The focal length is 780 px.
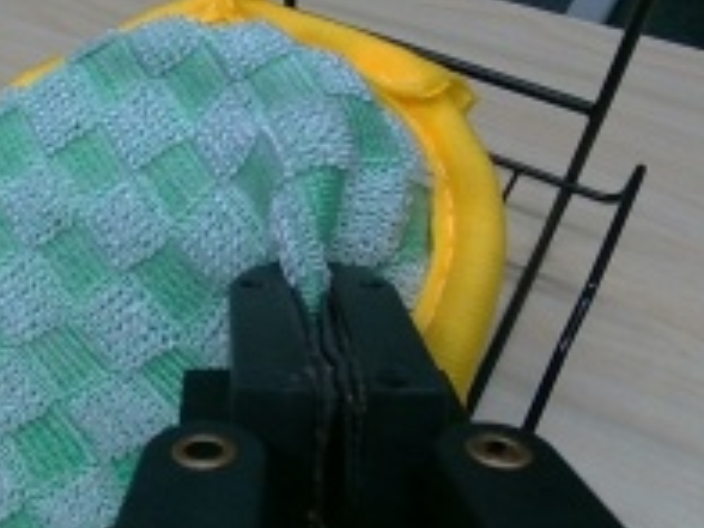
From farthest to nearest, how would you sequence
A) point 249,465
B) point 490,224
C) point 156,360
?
point 490,224, point 156,360, point 249,465

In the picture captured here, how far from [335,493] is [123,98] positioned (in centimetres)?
8.5

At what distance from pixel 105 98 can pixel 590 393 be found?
0.604ft

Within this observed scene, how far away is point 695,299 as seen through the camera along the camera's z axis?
0.936ft

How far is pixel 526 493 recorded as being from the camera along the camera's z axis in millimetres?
68

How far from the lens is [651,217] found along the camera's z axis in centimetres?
30.9

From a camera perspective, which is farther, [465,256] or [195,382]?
[465,256]

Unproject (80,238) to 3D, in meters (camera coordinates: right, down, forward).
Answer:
(-0.045, -0.004, 0.125)

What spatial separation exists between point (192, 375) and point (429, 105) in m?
0.078

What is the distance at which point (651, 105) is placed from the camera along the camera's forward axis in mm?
349

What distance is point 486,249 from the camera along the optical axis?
0.439ft

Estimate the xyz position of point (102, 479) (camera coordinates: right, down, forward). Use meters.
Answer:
(-0.037, 0.032, 0.112)

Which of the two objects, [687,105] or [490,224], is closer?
[490,224]

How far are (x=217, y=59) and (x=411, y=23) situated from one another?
266mm

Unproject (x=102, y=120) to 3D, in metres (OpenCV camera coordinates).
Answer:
(-0.044, -0.026, 0.134)

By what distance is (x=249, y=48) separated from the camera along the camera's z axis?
13.1 centimetres

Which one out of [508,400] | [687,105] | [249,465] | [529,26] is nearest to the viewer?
[249,465]

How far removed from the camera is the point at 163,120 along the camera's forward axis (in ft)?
0.427

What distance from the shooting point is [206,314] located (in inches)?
4.55

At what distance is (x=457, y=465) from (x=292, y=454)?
0.66 inches

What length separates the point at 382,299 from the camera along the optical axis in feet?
0.317

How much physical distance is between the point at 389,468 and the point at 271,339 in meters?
0.019

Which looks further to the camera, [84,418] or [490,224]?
[490,224]
